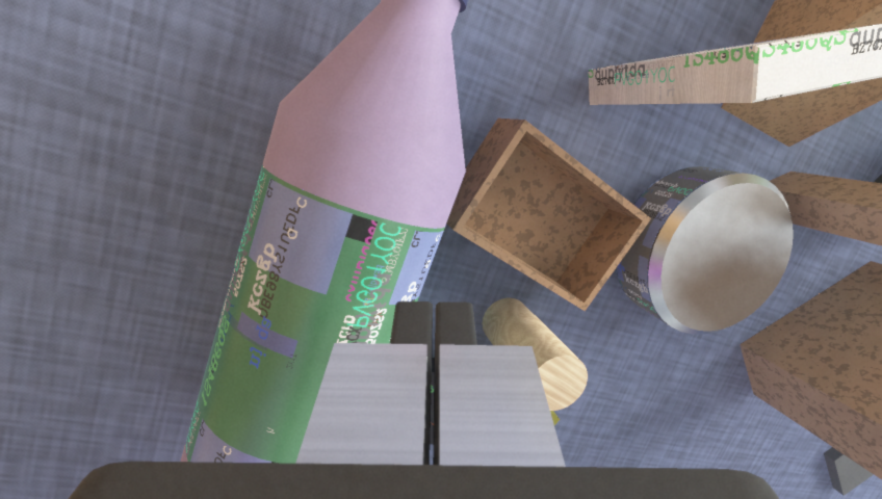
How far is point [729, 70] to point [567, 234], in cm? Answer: 11 cm
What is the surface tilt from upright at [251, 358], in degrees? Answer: 54°
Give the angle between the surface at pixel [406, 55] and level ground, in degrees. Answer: 27°
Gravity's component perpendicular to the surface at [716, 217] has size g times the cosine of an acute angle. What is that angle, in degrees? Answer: 0°
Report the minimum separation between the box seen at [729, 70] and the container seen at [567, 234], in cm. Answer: 3 cm
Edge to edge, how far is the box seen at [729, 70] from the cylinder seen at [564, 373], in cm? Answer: 10 cm
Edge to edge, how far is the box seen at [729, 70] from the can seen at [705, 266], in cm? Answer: 4 cm
